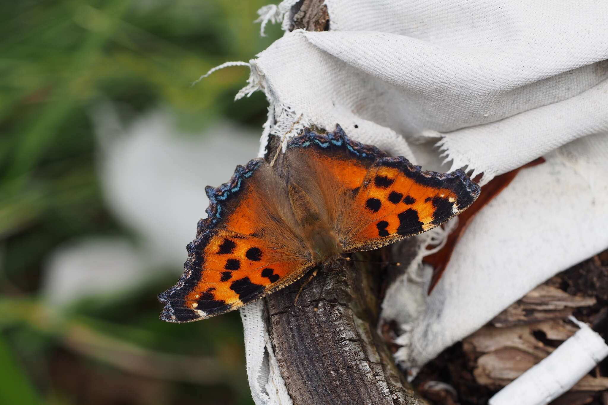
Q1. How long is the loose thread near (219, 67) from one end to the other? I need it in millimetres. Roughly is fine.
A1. About 11 mm.

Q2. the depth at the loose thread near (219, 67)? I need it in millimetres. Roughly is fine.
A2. About 113 mm.

